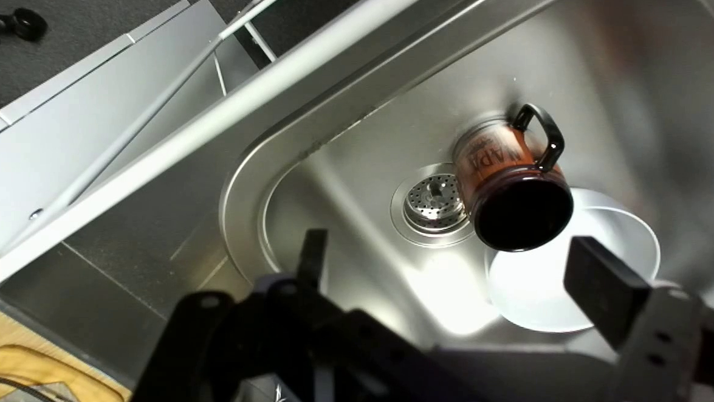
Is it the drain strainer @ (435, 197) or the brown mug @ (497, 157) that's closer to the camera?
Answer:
brown mug
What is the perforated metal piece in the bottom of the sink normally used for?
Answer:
Catching food scraps while water drains
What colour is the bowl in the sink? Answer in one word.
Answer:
White
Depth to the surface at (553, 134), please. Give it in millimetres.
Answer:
383
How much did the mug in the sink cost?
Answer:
Can't tell from the photo
